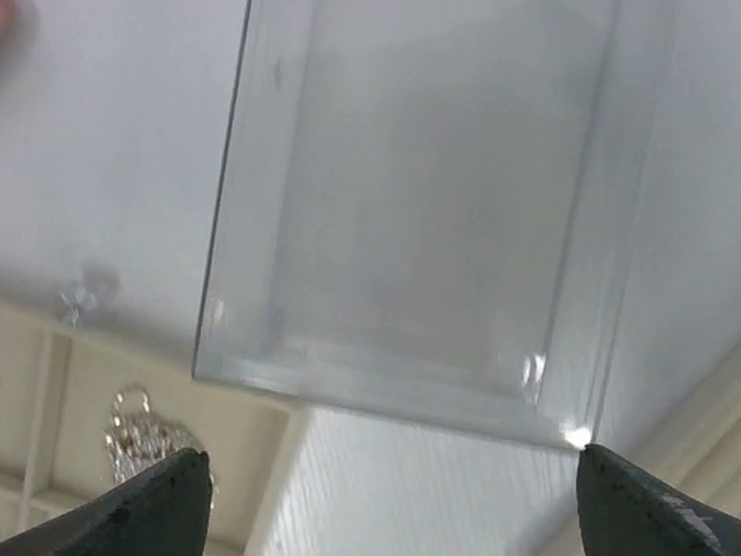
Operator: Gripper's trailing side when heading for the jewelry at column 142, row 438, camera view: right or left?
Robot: right
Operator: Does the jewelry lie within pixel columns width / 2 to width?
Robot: no
